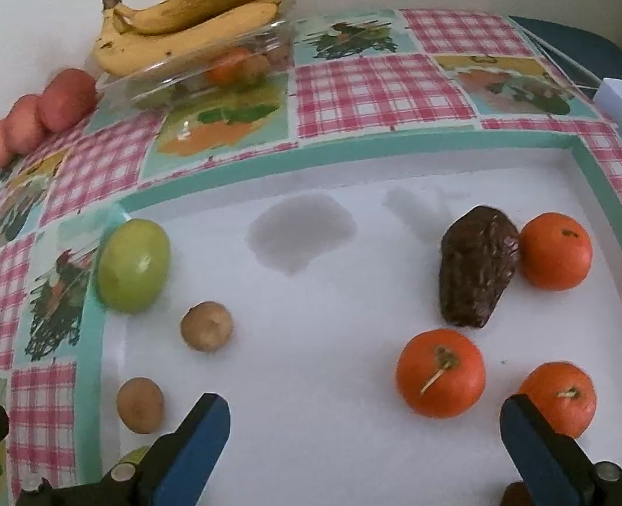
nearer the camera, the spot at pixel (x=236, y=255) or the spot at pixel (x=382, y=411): the spot at pixel (x=382, y=411)
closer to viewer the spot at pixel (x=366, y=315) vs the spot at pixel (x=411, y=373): the spot at pixel (x=411, y=373)
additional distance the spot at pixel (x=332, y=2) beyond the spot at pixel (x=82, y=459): 225 millimetres
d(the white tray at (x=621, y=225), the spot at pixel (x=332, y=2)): 383 millimetres
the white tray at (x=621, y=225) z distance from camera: 140 millimetres
